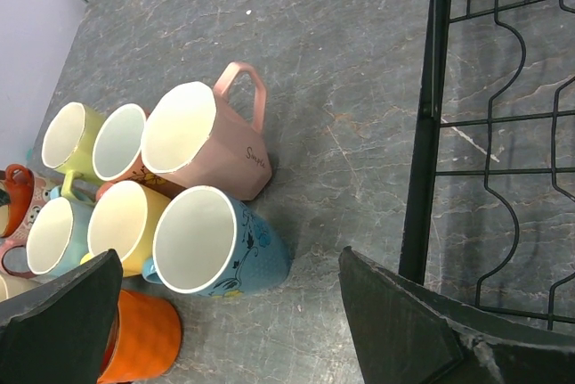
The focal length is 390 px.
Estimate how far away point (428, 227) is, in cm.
26.2
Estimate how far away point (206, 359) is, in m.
0.37
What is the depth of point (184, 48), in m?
0.54
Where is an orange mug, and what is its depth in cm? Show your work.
Pixel: (141, 352)
Opposite edges: (134, 380), (155, 298)
Size in the image = sqrt((155 - 134)**2 + (380 - 298)**2) = 85 px
True size ~ 7.8 cm
Depth = focal length * true size / size in the image = 390 * 7.8 / 85 = 35.8 cm
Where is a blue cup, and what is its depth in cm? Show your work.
Pixel: (220, 238)
Opposite edges: (157, 225), (287, 275)
Size in the image = sqrt((287 - 157)**2 + (275 - 225)**2) = 139 px
True size ~ 11.9 cm
Depth = focal length * true size / size in the image = 390 * 11.9 / 139 = 33.4 cm
